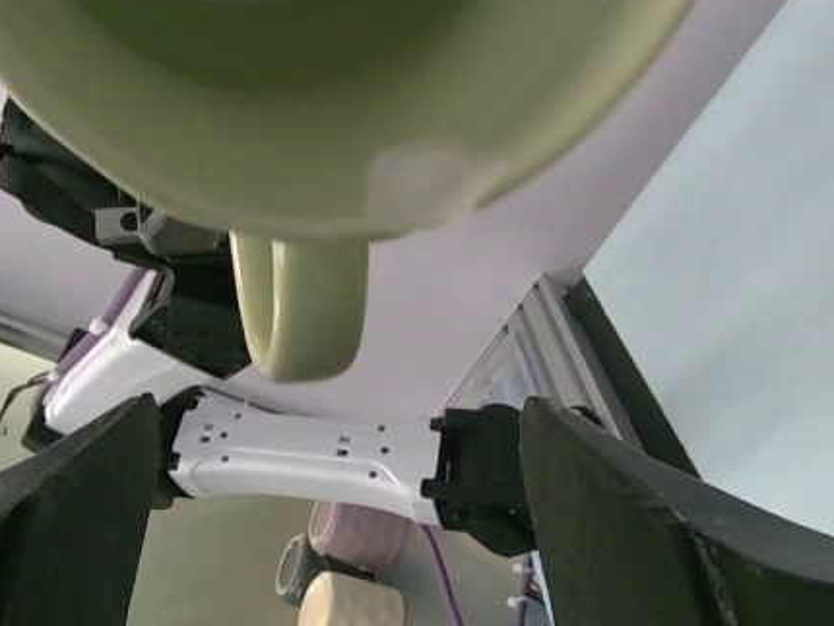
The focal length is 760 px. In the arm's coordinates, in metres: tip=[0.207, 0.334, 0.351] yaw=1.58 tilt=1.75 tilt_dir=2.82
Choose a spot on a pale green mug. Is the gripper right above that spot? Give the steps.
Pale green mug: pixel (319, 53)
Where the gripper would land: right of the picture
Offset right in the picture ≈ 0.054 m (as if seen from straight overhead; perspective puts the point's pixel left of the landing spot)
Offset up in the picture ≈ 0.016 m
Picture right, in the arm's axes = (cos(yaw), sin(yaw)) = (cos(1.58), sin(1.58)) = (-0.009, 1.000)
Picture up, in the arm's axes = (-sin(yaw), cos(yaw)) = (-1.000, -0.009)
Move = offset right × picture right + offset up × picture up = 0.054 × (-0.009, 1.000) + 0.016 × (-1.000, -0.009) = (-0.016, 0.054) m
Goal = tip + move = (0.207, 0.334) + (-0.016, 0.054) = (0.191, 0.388) m
Length of the move = √((-0.016)² + 0.054²) = 0.056 m
Lined up (within 0.02 m)? 0.056 ≥ 0.02, so no
